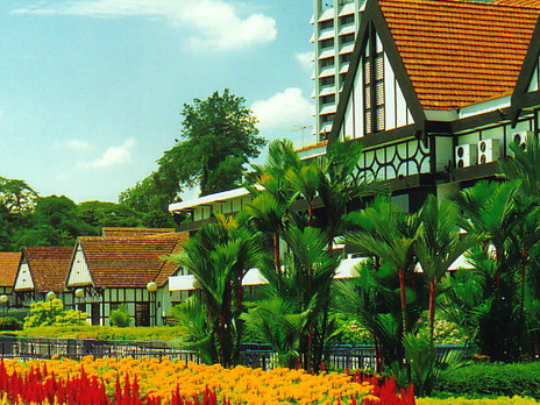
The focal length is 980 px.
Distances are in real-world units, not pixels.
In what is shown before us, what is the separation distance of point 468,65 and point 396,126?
3.73 meters

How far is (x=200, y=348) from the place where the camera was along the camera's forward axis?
58.8 feet

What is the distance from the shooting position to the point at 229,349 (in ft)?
59.0

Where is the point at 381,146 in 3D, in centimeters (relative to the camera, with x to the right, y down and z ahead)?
(410, -208, 3599)

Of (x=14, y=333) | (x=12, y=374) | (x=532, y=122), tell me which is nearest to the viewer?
(x=12, y=374)

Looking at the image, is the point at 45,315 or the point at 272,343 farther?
the point at 45,315

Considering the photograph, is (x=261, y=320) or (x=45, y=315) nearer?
(x=261, y=320)

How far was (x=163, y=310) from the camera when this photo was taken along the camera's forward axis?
7299 centimetres

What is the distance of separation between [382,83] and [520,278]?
19.4 metres

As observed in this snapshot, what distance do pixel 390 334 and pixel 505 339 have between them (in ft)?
8.32

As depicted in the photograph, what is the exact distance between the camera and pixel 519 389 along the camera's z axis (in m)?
14.8

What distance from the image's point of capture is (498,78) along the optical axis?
3601cm

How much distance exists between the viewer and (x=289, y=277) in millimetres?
16418

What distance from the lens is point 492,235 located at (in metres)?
16.4

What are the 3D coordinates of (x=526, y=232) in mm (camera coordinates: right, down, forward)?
(4282, 495, 16266)

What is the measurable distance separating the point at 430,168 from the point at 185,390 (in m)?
23.0

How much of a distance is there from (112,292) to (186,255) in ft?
184

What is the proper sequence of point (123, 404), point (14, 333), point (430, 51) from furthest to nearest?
point (14, 333), point (430, 51), point (123, 404)

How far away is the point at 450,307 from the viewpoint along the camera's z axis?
17.2 m

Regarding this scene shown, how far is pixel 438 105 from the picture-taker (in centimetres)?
3357

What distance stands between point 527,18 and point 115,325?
1500 inches

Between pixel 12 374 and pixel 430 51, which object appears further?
pixel 430 51

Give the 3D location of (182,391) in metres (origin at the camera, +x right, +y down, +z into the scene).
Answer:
(-1.09, 2.34, 12.12)
